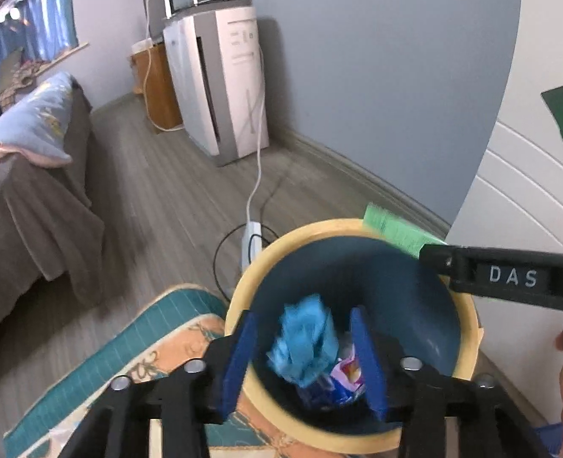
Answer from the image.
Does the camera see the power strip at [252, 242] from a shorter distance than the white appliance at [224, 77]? Yes.
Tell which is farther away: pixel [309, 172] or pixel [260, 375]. pixel [309, 172]
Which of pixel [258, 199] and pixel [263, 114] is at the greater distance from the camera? pixel [263, 114]
